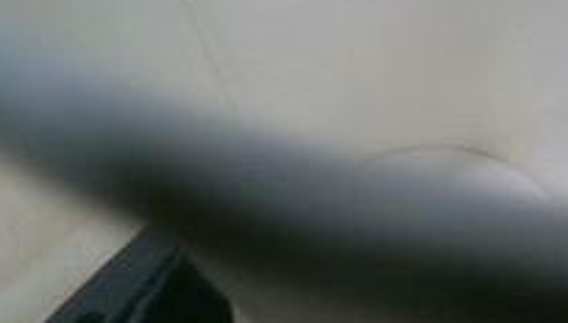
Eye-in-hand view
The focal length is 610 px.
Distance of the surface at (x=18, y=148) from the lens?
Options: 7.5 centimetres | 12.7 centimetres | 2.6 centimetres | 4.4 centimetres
12.7 centimetres
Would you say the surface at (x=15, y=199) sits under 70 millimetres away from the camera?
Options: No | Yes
No
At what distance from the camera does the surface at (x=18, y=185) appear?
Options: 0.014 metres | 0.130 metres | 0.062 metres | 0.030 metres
0.130 metres
